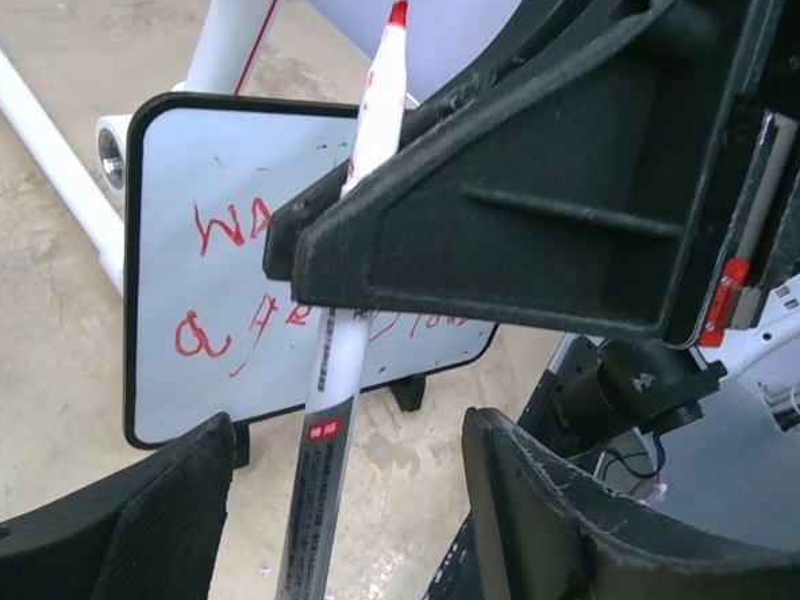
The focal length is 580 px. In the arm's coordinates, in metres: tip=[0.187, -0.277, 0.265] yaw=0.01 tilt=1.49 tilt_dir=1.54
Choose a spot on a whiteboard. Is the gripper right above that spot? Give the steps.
Whiteboard: pixel (180, 318)
Going straight down, the gripper lands at: (358, 417)
Offset right in the image ≈ -0.044 m
Offset up in the image ≈ 0.112 m
Image right, in the arm's axes = (cos(yaw), sin(yaw)) = (cos(0.01), sin(0.01)) = (1.000, 0.010)
Image up, in the arm's axes = (-sin(yaw), cos(yaw)) = (-0.010, 1.000)
Move = offset right × image right + offset up × image up = -0.044 × (1.000, 0.010) + 0.112 × (-0.010, 1.000) = (-0.045, 0.112) m
Goal = tip + move = (0.187, -0.277) + (-0.045, 0.112) = (0.142, -0.165) m
Distance to move = √((-0.045)² + 0.112²) = 0.121 m
Lined up (within 0.02 m)? 0.121 ≥ 0.02, so no
